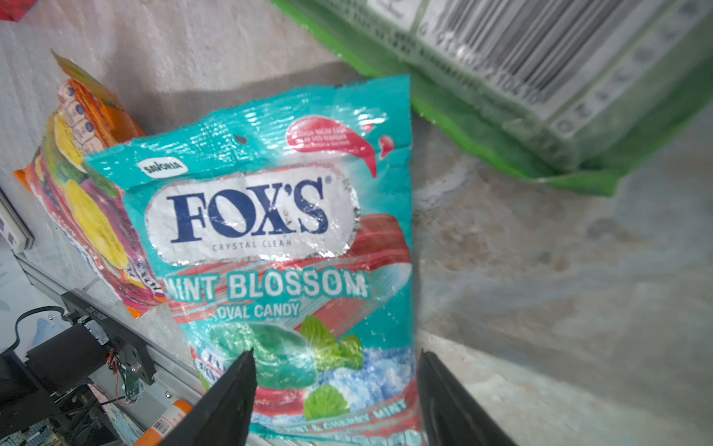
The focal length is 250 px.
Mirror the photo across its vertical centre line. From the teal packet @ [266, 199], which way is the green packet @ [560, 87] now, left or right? Left
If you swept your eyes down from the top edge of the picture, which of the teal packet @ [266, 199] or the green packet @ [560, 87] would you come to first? The green packet
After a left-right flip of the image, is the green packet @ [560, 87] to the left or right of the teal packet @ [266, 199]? Left
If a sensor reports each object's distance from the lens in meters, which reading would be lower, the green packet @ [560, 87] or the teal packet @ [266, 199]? The green packet
